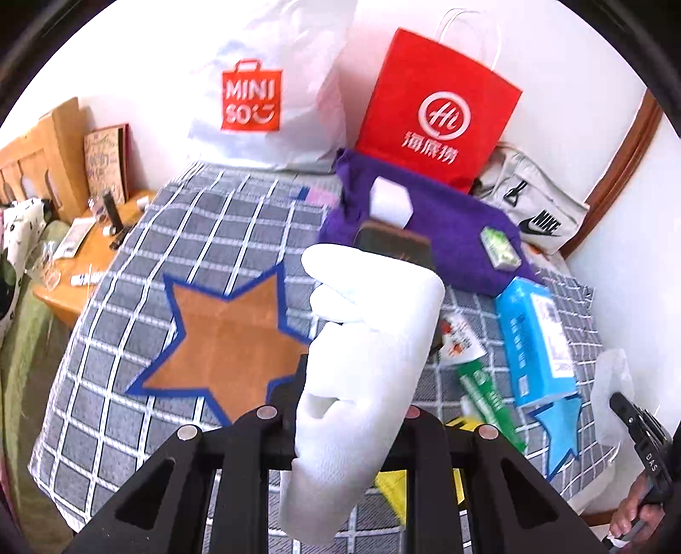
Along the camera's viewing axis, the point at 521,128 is 39cm out.
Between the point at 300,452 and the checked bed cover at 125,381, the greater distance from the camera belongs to the checked bed cover at 125,381.
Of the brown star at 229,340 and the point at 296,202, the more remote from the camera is the point at 296,202.
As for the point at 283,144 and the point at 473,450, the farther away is the point at 283,144.
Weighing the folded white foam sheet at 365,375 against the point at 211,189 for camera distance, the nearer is the folded white foam sheet at 365,375.
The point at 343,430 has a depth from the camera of 6cm.
